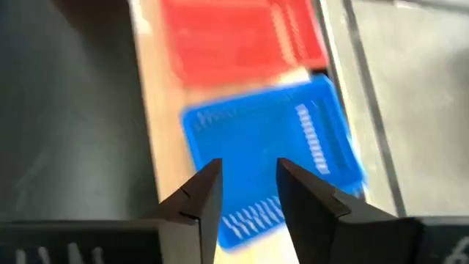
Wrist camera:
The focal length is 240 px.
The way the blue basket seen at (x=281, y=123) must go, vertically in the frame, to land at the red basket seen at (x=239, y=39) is up.
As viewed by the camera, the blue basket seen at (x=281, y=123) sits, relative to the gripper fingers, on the right.
